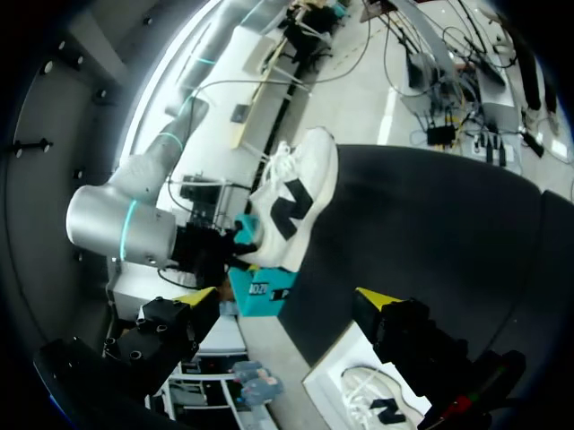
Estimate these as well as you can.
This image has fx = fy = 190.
Which is at a greater distance from the camera, pixel <314, 100> or pixel <364, 202>?
pixel <314, 100>
Range to pixel <221, 104> in centimetres? A rough figure will do.
roughly 259 centimetres
Can you tell me whether pixel <246, 371> or pixel <256, 62> is closer to the camera?
pixel <246, 371>
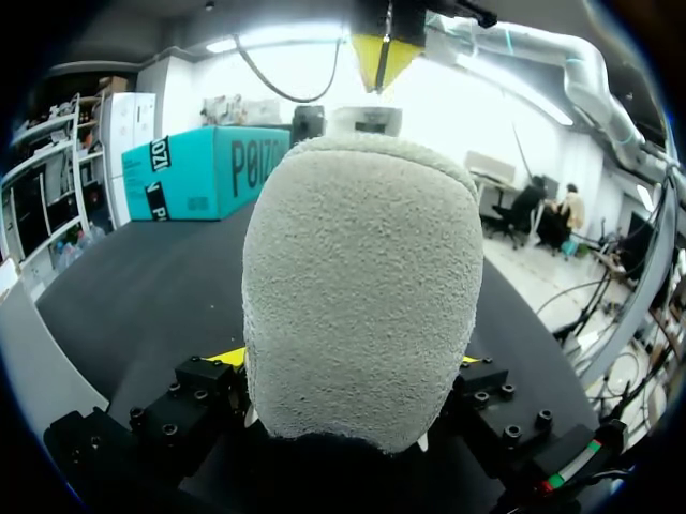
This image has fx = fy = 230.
Which is at a greater distance from the camera, pixel <416, 285> or pixel <232, 287>?
pixel <232, 287>
Range to pixel <386, 201> in centimetres? A rough figure will do.
roughly 5 centimetres
Can you tell me whether pixel <462, 104> or pixel <163, 277> is closer to the camera?
pixel <163, 277>
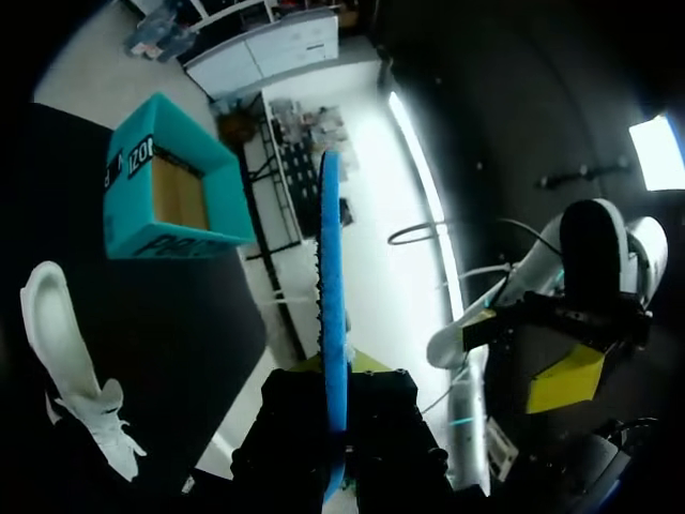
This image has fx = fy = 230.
Which is at a greater distance from the camera, pixel <409, 126> or pixel <407, 165>?
pixel <407, 165>
Range to pixel <375, 377> in centimetres? A rough figure will do.
roughly 7 centimetres
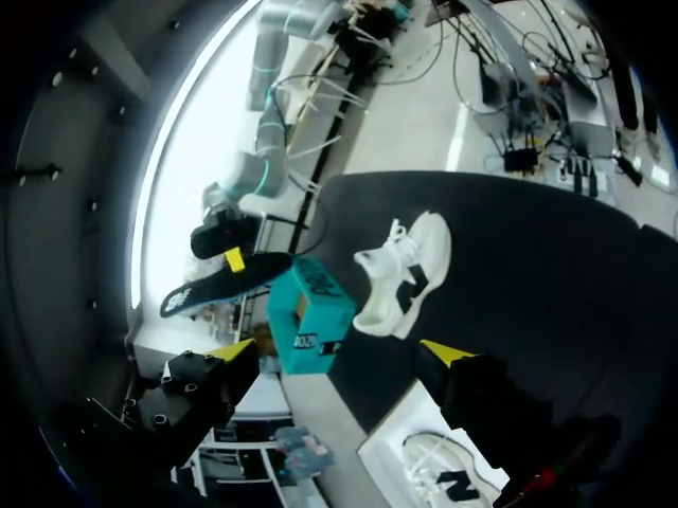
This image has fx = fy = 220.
Which is at a greater distance from the camera, pixel <499, 355> or pixel <329, 70>?
pixel <329, 70>
Range to pixel <361, 149> in centimetres? A rough figure will do.
roughly 245 centimetres
